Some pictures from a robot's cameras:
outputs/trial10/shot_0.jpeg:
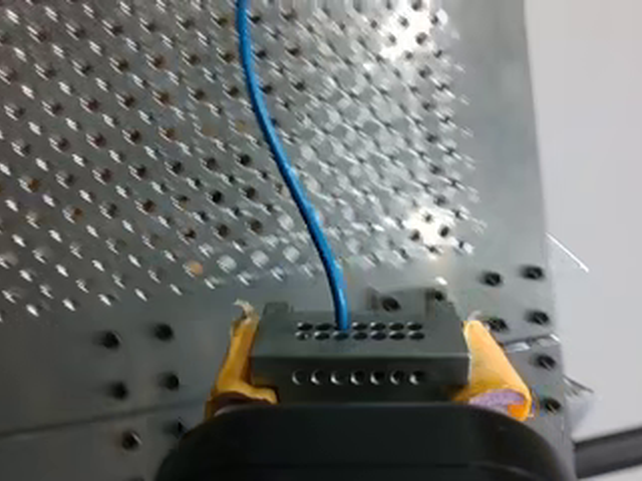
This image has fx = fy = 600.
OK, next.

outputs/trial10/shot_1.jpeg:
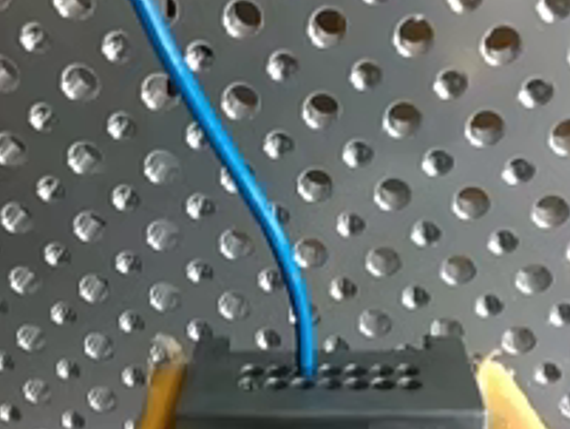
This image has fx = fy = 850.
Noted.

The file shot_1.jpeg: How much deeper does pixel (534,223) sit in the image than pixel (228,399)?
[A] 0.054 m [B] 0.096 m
B
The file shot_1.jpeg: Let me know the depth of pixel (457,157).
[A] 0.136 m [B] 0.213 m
B
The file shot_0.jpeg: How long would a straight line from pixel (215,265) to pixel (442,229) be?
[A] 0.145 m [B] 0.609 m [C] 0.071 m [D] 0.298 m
A
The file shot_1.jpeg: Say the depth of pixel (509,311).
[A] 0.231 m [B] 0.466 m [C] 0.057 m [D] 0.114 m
A
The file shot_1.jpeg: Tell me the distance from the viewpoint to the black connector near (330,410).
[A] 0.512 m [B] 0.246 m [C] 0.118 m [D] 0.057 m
C
